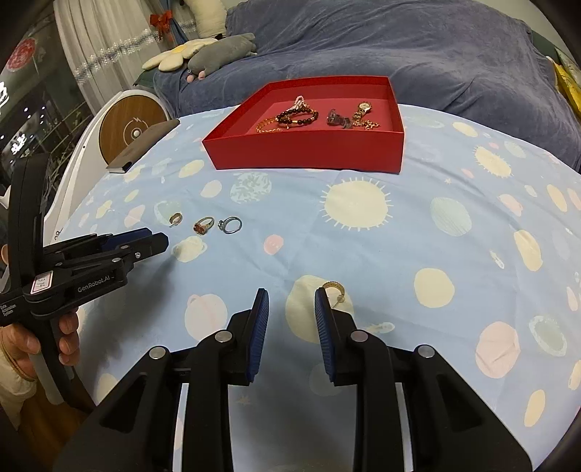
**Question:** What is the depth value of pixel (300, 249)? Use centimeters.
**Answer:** 18.6

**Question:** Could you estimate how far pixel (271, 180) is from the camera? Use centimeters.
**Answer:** 24.6

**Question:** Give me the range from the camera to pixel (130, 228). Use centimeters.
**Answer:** 26.4

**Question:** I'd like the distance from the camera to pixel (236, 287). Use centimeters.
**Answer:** 17.6

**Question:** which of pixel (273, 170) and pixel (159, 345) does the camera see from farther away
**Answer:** pixel (273, 170)

